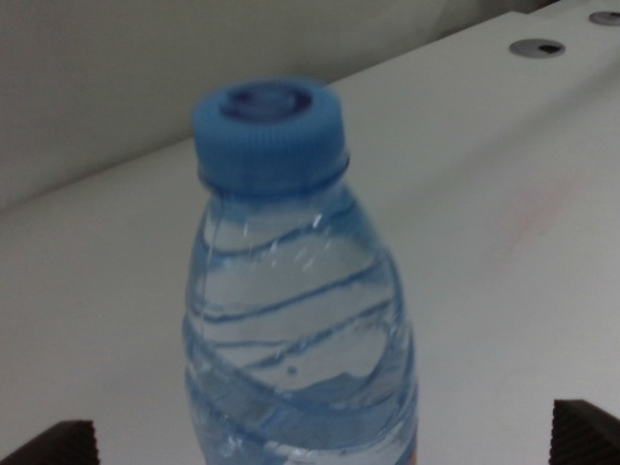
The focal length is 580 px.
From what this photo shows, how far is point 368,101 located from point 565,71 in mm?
190

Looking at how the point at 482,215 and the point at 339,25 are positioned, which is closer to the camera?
the point at 482,215

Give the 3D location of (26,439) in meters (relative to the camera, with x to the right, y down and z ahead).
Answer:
(-0.115, 0.084, 0.245)

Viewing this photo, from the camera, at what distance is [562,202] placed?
0.338m

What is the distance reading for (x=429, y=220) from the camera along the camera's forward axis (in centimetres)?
33.2

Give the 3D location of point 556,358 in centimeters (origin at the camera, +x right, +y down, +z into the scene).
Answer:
(10.6, 5.4, 24.6)

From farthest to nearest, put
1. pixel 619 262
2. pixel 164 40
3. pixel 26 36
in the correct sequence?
pixel 164 40 > pixel 26 36 > pixel 619 262

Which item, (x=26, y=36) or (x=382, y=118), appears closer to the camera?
(x=26, y=36)

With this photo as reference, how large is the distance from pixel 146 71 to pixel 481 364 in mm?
307

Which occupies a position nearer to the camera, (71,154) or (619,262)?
(619,262)

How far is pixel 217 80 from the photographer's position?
1.543 feet

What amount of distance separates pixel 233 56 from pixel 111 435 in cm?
32.1

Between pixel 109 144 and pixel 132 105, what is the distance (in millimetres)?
32

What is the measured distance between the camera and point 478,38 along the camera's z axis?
0.597m

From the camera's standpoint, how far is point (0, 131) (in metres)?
0.368

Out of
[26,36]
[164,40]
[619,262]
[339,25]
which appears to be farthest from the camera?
[339,25]

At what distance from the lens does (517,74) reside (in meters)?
0.522

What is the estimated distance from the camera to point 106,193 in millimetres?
393

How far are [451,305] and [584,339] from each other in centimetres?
6.0

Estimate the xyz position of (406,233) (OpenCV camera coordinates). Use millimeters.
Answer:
(54, 0, 324)

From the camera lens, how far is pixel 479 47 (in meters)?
0.579

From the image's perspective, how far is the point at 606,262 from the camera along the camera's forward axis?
0.292 meters
